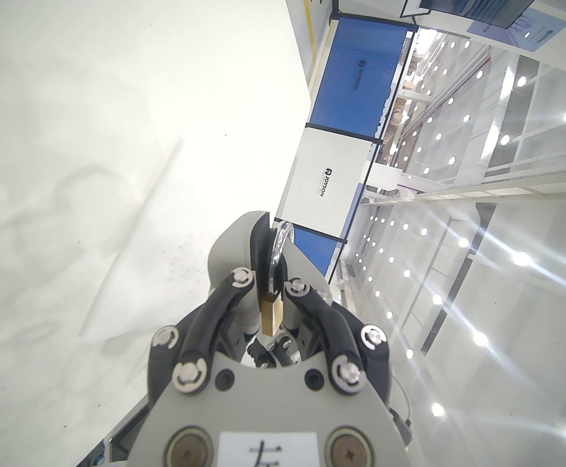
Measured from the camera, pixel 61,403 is 0.168 metres away.
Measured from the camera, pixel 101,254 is 0.164 metres away.
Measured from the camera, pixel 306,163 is 2.993 metres away.
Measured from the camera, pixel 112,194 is 0.154 metres away.
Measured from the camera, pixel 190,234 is 0.263 metres away.
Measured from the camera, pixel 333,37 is 2.633 metres away.
